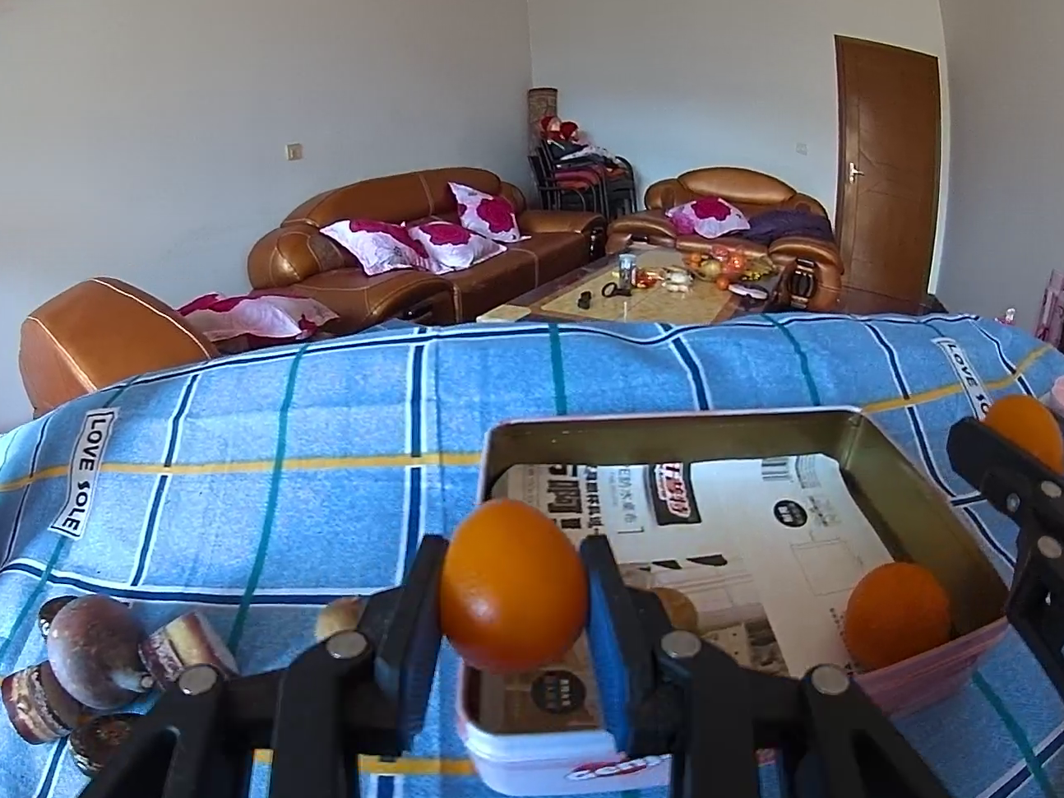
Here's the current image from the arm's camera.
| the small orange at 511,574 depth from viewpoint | 10 centimetres |
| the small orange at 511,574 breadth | 3 centimetres |
